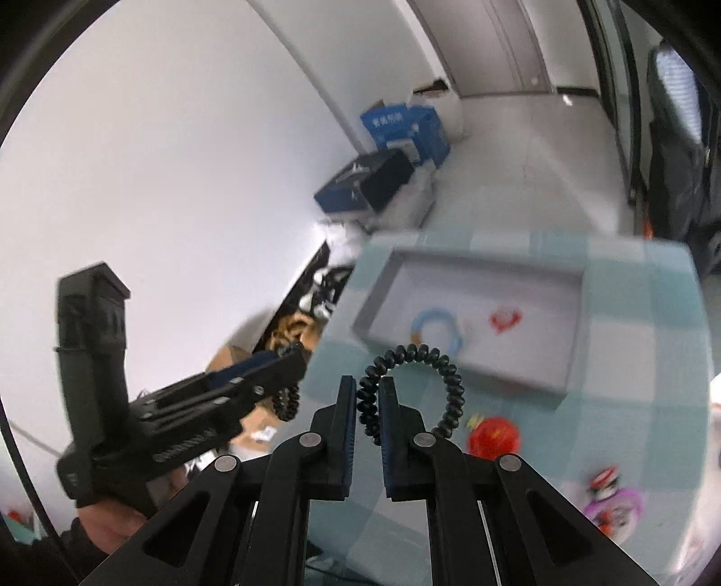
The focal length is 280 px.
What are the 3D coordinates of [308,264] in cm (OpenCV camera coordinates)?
(-24.2, -19.2, 109.9)

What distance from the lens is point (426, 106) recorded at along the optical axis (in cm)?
108.4

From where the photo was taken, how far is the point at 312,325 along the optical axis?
33.79 inches

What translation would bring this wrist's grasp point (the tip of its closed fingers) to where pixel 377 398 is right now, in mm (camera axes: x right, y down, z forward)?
(3, 2, -10)

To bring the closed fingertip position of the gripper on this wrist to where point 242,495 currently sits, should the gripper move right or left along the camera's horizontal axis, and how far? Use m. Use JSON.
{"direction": "left", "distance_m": 0.035}

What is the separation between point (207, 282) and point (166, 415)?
828 millimetres

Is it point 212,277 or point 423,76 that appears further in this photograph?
point 423,76

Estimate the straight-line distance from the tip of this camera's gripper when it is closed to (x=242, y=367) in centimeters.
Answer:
10.8

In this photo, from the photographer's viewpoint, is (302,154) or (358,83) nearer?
(302,154)

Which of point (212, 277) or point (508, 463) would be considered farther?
point (212, 277)

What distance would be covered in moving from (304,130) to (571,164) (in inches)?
45.07

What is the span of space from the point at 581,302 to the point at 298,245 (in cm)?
102.1

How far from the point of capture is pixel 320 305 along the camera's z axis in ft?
3.065

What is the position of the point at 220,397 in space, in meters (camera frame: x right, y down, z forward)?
(-0.077, 0.044, 0.125)

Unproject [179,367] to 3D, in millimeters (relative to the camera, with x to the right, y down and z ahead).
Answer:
(-634, 185, 767)

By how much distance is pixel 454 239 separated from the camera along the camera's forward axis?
1.047ft

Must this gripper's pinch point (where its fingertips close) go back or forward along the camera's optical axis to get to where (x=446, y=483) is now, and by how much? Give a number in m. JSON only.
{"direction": "back", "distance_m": 0.073}

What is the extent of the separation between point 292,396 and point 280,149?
101.4 centimetres

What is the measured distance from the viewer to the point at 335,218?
42.27 inches

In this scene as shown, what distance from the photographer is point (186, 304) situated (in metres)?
0.761

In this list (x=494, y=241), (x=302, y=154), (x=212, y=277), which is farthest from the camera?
(x=302, y=154)

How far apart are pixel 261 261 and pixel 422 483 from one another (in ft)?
3.272

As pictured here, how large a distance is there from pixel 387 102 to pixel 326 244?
96.7 cm

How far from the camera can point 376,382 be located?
0.121m

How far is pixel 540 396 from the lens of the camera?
158mm

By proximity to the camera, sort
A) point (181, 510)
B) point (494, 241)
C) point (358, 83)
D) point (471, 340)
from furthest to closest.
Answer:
point (358, 83) > point (494, 241) > point (471, 340) > point (181, 510)

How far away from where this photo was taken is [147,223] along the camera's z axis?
0.605 meters
